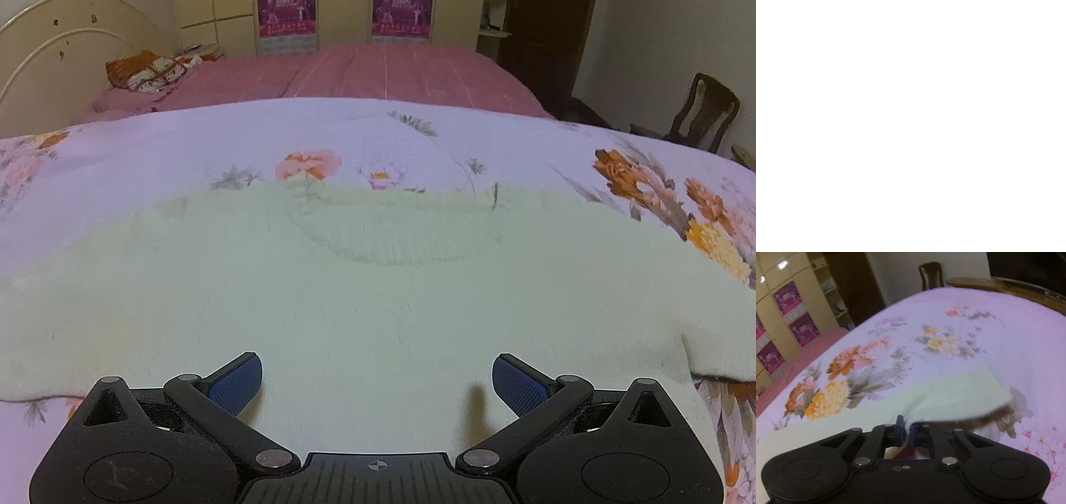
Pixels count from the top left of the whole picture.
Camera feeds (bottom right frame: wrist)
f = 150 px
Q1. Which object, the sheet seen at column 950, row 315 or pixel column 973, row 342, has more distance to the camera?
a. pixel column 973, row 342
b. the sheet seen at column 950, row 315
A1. b.

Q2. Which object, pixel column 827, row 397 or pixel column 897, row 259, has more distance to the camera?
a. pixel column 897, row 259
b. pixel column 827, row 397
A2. a.

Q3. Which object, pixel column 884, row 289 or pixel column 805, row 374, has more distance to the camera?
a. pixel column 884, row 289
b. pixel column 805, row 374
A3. a.

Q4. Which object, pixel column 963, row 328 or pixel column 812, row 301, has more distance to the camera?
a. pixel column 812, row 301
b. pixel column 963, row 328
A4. a.

